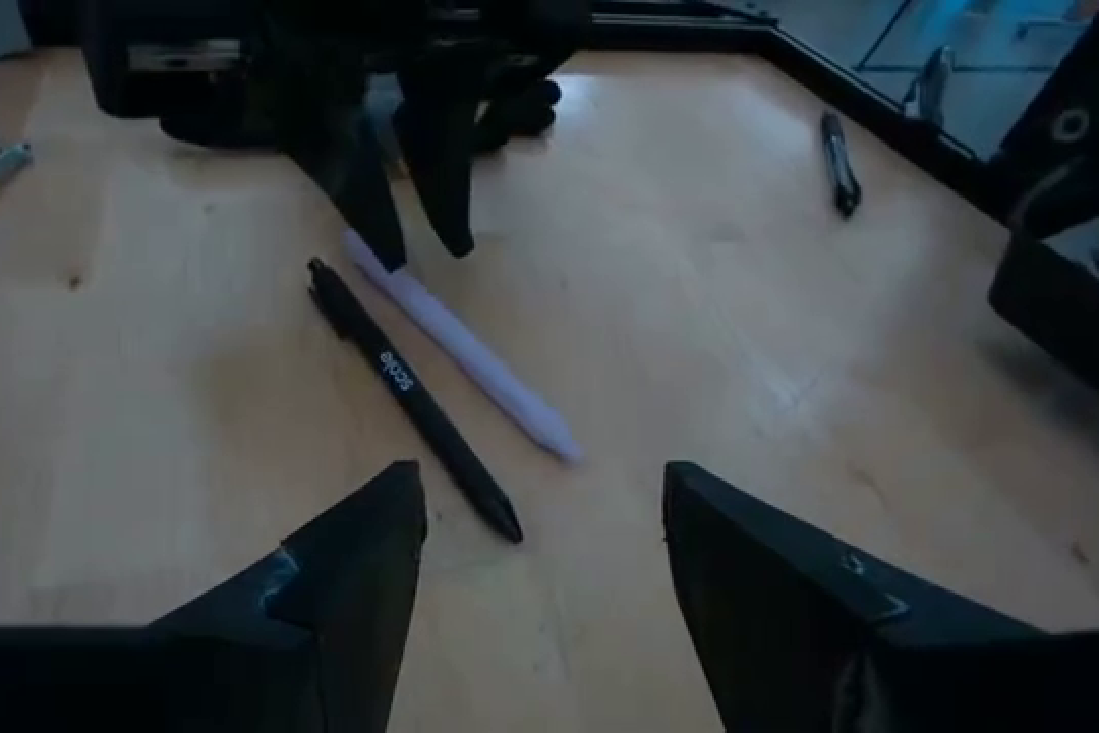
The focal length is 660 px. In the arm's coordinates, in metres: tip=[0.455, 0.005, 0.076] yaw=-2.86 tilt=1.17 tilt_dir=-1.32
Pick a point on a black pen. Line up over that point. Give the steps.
Black pen: at (416, 398)
Spot straight below the gripper: (493, 679)
Error right in the picture ≈ -0.027 m
Error up in the picture ≈ 0.088 m
Picture right, in the arm's axes = (cos(yaw), sin(yaw)) = (cos(-2.86), sin(-2.86)) = (-0.961, -0.278)
Picture up, in the arm's axes = (-sin(yaw), cos(yaw)) = (0.278, -0.961)
Move = error right × picture right + error up × picture up = -0.027 × (-0.961, -0.278) + 0.088 × (0.278, -0.961) = (0.050, -0.077) m
Target = tip + move = (0.455, 0.005) + (0.050, -0.077) = (0.505, -0.072) m
Distance to move = √(0.050² + (-0.077)²) = 0.092 m
Lined up to begin with (within 0.02 m)? 0.092 ≥ 0.02, so no
